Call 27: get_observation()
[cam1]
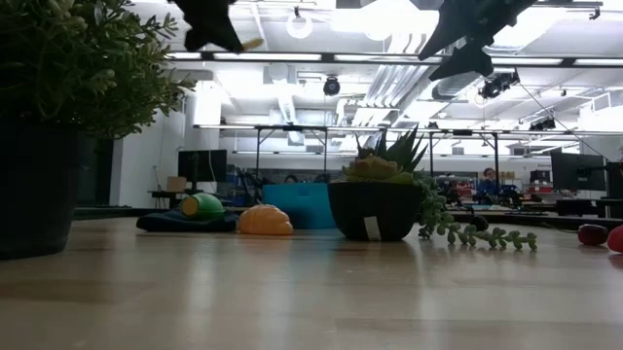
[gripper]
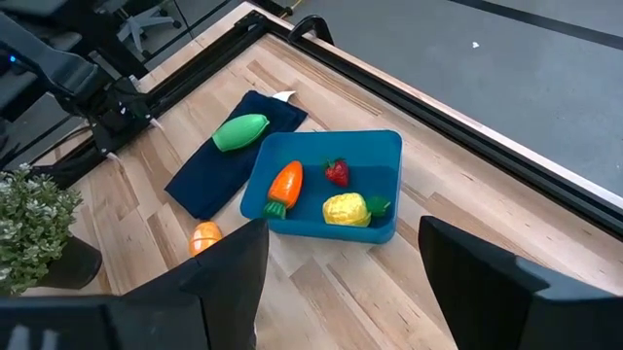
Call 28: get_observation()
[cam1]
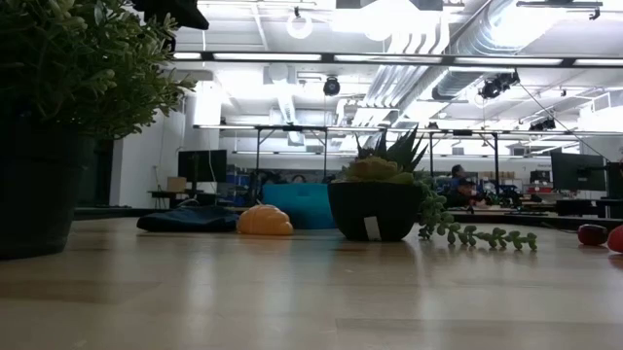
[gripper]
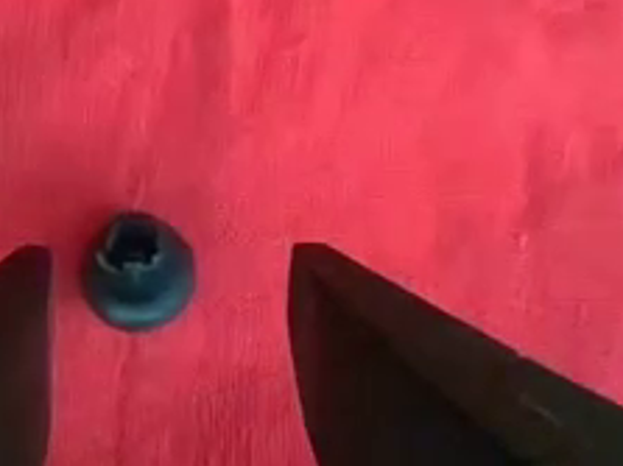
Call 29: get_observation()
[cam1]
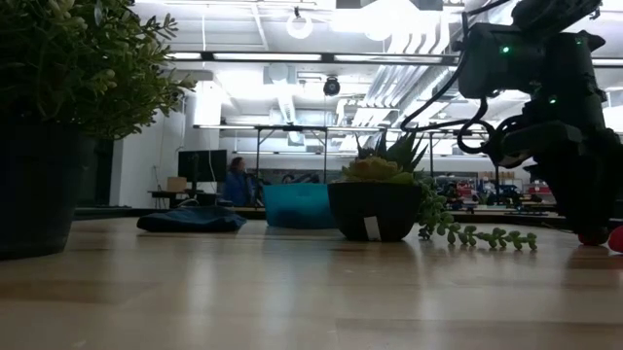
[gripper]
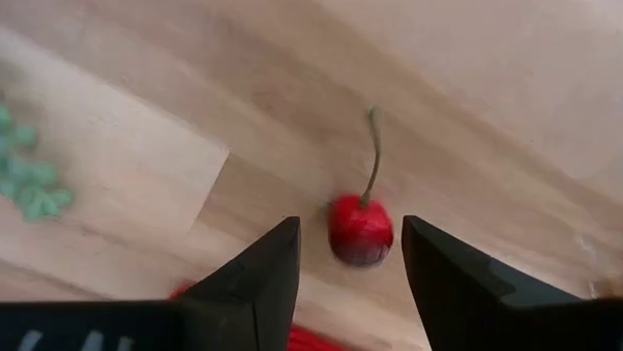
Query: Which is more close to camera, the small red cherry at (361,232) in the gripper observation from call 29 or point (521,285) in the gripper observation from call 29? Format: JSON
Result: {"result": "point (521,285) in the gripper observation from call 29"}
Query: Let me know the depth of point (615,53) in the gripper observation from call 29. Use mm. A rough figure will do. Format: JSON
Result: {"result_mm": 90}
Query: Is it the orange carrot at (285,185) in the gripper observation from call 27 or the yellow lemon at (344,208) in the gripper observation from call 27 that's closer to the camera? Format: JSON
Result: {"result": "yellow lemon"}
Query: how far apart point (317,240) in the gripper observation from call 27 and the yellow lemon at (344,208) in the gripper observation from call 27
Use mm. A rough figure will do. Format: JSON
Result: {"result_mm": 70}
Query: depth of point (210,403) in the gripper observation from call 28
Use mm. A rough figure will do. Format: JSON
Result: {"result_mm": 124}
